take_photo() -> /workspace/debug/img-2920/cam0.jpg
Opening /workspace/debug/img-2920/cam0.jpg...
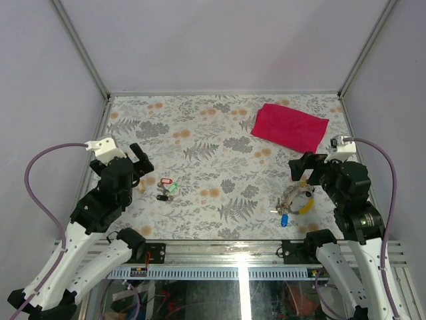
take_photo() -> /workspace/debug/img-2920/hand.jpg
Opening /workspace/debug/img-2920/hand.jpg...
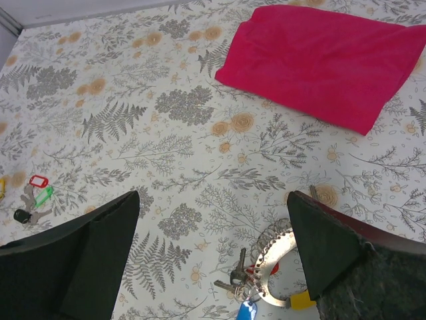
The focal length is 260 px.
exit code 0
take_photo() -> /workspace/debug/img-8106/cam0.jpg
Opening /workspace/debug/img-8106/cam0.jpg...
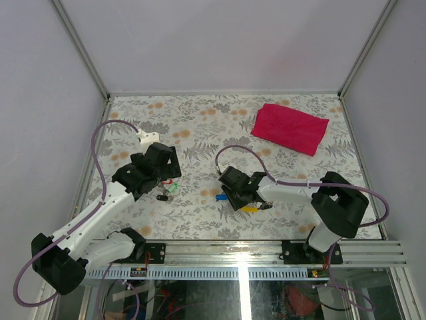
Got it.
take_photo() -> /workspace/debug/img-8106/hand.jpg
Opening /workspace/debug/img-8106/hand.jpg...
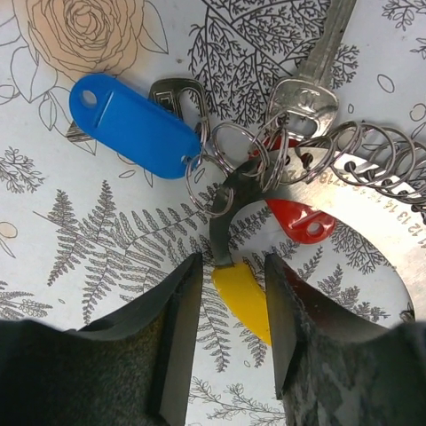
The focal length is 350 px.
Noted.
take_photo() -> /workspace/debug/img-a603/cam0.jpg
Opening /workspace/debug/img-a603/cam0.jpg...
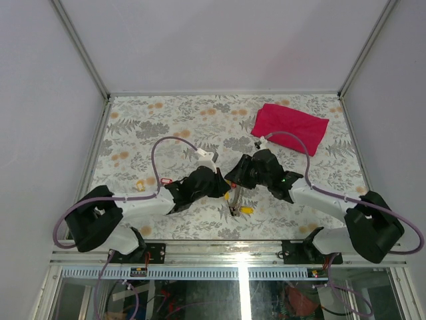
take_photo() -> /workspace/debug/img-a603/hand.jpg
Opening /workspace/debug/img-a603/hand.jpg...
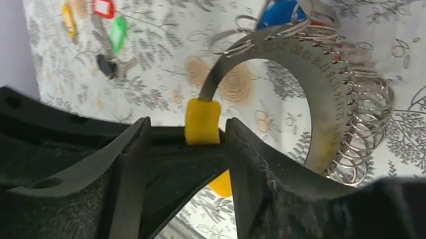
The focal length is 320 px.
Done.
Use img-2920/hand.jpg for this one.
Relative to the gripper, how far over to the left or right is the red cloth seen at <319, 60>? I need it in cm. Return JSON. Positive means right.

{"right_cm": 17.7}

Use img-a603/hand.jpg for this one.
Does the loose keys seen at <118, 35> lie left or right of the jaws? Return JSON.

{"estimate": "left"}

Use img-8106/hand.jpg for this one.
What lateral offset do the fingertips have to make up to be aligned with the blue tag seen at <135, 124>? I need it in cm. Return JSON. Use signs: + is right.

{"right_cm": -3.4}

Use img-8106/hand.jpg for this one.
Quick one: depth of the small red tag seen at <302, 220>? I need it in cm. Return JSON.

{"estimate_cm": 14.0}

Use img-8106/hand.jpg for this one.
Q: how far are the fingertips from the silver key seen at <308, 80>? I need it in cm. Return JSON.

{"estimate_cm": 7.7}

